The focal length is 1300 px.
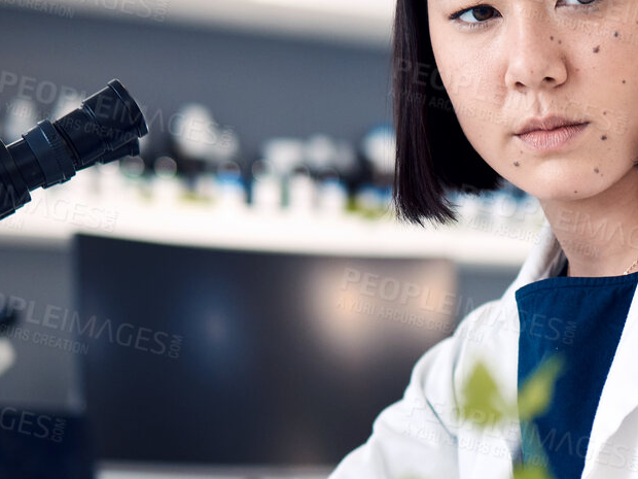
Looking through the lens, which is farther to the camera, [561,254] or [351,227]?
[351,227]

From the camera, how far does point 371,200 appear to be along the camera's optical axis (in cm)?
317

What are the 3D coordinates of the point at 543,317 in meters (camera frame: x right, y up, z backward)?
(0.23, -0.08, -1.31)

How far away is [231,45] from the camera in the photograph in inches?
133

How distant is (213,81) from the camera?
3355 millimetres

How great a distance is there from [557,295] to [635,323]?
0.62 ft

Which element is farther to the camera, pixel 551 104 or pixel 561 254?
pixel 561 254

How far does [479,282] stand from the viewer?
366 centimetres

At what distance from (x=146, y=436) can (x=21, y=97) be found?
3.13 ft

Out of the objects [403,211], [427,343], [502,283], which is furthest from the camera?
[502,283]

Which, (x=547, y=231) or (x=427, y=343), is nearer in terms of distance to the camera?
(x=547, y=231)

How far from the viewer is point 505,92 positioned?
1.17 m

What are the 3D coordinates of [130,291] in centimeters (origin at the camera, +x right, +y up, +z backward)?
(-37, -11, -267)

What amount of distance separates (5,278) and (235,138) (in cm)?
66

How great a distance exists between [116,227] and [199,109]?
1.62 ft

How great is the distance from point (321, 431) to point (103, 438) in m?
0.46

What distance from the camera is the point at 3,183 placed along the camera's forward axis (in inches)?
42.9

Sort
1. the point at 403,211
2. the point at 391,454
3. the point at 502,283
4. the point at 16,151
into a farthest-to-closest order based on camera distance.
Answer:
the point at 502,283, the point at 403,211, the point at 391,454, the point at 16,151

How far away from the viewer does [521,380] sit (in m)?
1.29

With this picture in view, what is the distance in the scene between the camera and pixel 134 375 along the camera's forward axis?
2.62 m

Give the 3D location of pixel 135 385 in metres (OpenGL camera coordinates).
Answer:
(-0.36, -0.29, -2.62)

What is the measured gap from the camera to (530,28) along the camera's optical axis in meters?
1.13

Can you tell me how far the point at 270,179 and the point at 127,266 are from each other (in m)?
0.51
